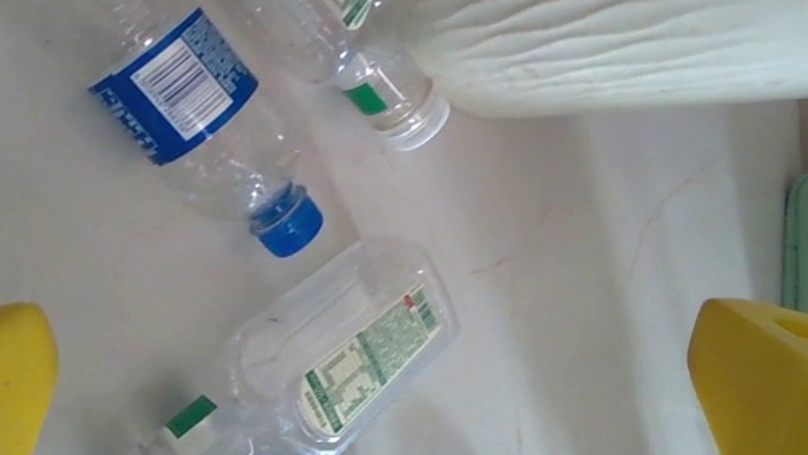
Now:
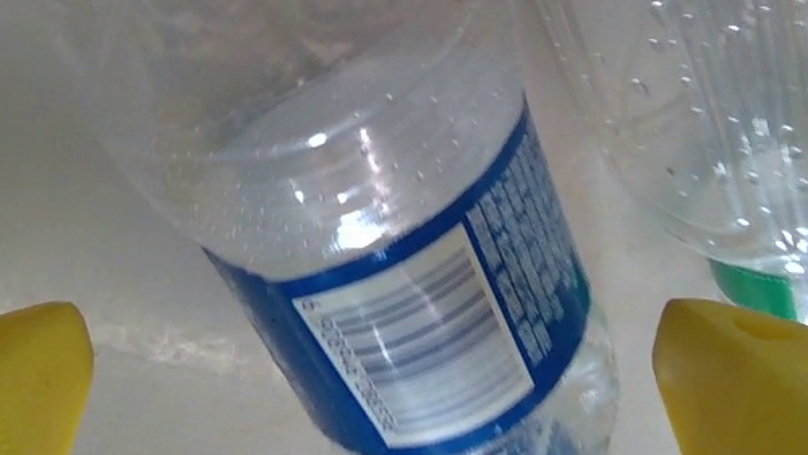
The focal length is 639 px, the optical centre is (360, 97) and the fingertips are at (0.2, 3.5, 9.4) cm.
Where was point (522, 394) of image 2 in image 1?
[229, 103]
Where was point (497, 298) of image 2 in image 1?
[204, 65]
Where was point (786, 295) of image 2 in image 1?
[368, 89]
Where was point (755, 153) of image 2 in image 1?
[298, 12]
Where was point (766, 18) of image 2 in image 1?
out of view
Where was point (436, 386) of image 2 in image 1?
[193, 101]
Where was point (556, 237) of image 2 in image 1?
[228, 52]
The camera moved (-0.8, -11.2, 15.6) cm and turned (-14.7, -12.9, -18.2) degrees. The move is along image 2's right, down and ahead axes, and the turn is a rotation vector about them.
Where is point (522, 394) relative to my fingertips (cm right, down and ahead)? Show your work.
Same point in image 1: (229, 103)
Lens distortion: small
With the camera's turn undone = (229, 103) rotated by (14.7, 12.9, 18.2) degrees = (402, -80)
Disparity in y = -80 - 394 = -474 px
Pixels from centre = -80 - 97 = -177 px
Depth = (focal length · move down - pixels from centre · move ahead) / disparity = (639 · (-11.2) - (-177) · 15.6) / (-474) = (-7156.8 - (-2761.2)) / (-474) = -4395.6 / (-474) = 9.3 cm
Right of the camera = (x - centre x) · depth / focal length = (522 - 360) · 9.3 / 639 = 2.4 cm
Down from the camera = (y - centre y) · depth / focal length = (394 - 97) · 9.3 / 639 = 4.3 cm
Offset = (right, down, depth) - fingertips = (2.4, 4.3, 9.3) - (0.2, 3.5, 9.4) = (2.2, 0.8, -0.1) cm
If I closed now, would that point be between the fingertips? maybe
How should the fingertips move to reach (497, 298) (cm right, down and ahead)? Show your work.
Same point in image 1: (204, 65)
Lens distortion: small
With the camera's turn undone = (204, 65) rotated by (14.7, 12.9, 18.2) degrees = (390, -126)
Disparity in y = -126 - 298 = -424 px
Pixels from centre = -126 - 97 = -223 px
Depth = (focal length · move down - pixels from centre · move ahead) / disparity = (639 · (-11.2) - (-223) · 15.6) / (-424) = (-7156.8 - (-3478.8)) / (-424) = -3678 / (-424) = 8.7 cm
Right of the camera = (x - centre x) · depth / focal length = (497 - 360) · 8.7 / 639 = 1.9 cm
Down from the camera = (y - centre y) · depth / focal length = (298 - 97) · 8.7 / 639 = 2.7 cm
Offset = (right, down, depth) - fingertips = (1.9, 2.7, 8.7) - (0.2, 3.5, 9.4) = (1.7, -0.8, -0.7) cm
If I closed now, would that point be between the fingertips? yes
